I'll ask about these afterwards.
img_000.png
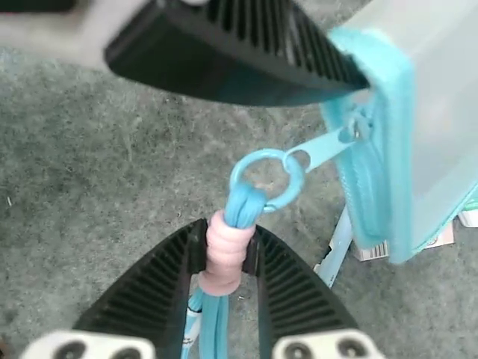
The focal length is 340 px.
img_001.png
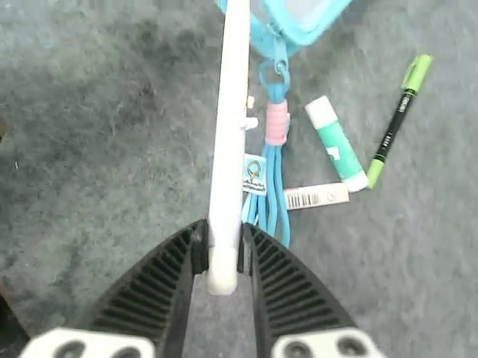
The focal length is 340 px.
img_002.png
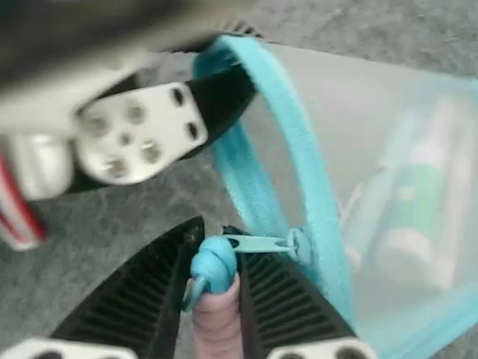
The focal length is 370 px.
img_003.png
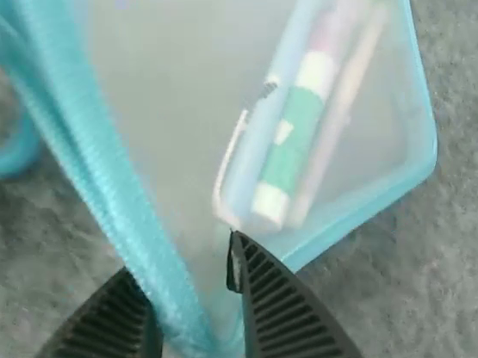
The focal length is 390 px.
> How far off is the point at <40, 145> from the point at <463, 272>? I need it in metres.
0.238
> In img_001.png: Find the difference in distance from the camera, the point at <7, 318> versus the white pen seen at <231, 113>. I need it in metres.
0.075
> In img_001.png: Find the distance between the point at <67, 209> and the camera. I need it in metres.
0.239
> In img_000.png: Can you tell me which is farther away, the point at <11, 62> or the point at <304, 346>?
point at <11, 62>
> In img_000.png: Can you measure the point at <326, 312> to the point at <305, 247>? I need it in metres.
0.120
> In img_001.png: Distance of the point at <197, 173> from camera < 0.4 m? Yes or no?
Yes.
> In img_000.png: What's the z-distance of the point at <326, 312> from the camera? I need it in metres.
0.087
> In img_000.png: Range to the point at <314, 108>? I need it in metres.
0.201
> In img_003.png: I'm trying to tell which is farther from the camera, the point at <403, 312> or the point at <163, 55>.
point at <403, 312>
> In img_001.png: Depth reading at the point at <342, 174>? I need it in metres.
0.276
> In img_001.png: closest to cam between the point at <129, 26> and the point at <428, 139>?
point at <129, 26>
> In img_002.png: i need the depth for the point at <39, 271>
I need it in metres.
0.222
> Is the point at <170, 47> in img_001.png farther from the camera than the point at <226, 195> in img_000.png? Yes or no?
Yes.
